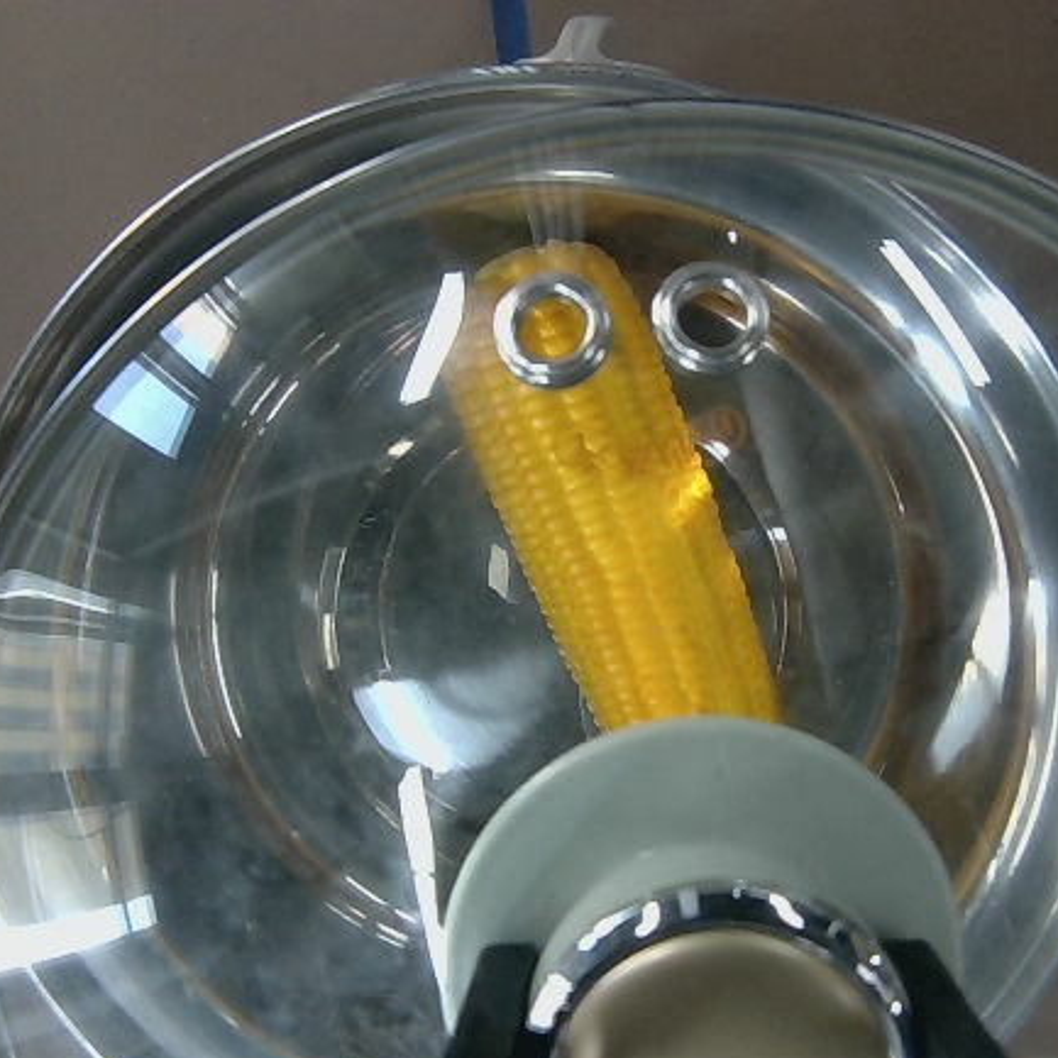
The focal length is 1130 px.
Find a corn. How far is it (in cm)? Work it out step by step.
Location: (594, 477)
Opposite edges: (511, 536), (700, 463)
Span in pixels = sqrt((700 - 511)^2 + (536 - 463)^2) = 203 px
True span: about 4.8 cm
Distance = focal length * true span / span in pixels = 1130 * 4.8 / 203 = 26.7 cm
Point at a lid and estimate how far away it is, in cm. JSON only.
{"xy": [572, 426], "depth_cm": 25.3}
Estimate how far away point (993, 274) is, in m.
0.210
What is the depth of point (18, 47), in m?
0.329
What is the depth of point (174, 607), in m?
0.264
